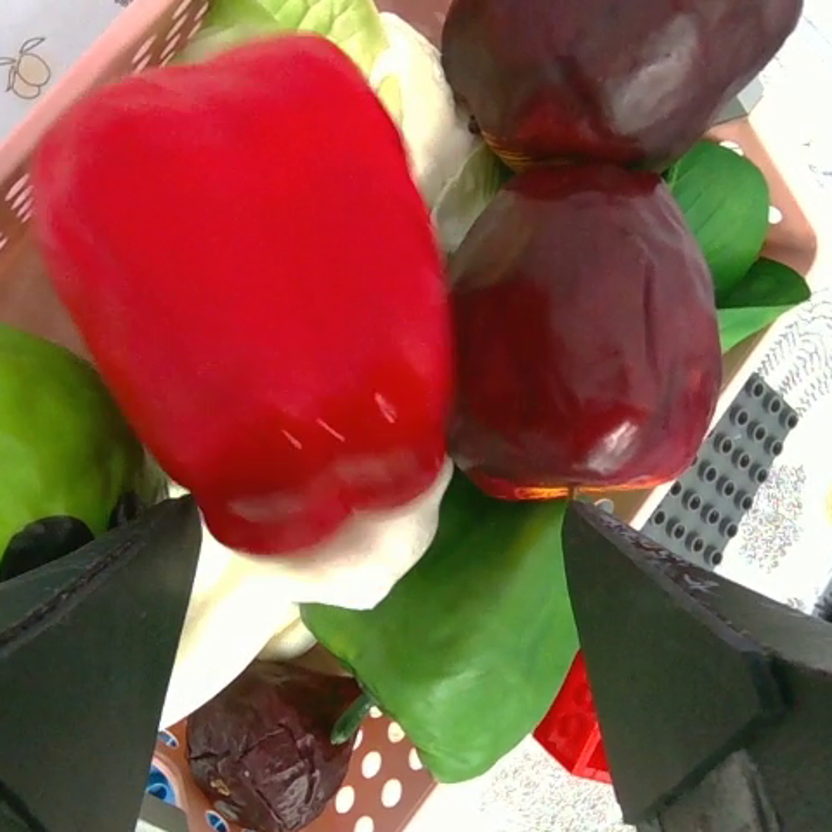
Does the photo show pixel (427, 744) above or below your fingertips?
below
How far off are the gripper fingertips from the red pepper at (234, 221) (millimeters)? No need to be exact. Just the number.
65
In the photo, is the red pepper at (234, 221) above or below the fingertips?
above
